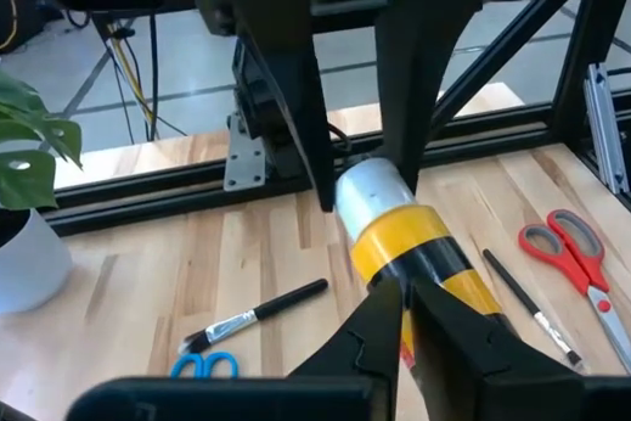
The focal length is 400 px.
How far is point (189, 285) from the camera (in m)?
0.41
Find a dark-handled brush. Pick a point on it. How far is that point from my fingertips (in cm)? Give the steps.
Where the fingertips would meet: at (406, 291), depth ≈ 11.0 cm
Dark-handled brush: at (208, 336), depth ≈ 35.3 cm
Ahead = object depth − fingertip depth = 35.3 − 11.0 = 24.3 cm
Right of the fingertips ≈ -15.5 cm
Down from the fingertips ≈ 8.3 cm
Distance = √(ahead² + right² + down²) = √(24.3² + (-15.5)² + 8.3²) = 30.0 cm
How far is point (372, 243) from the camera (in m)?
0.12
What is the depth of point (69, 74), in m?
2.84
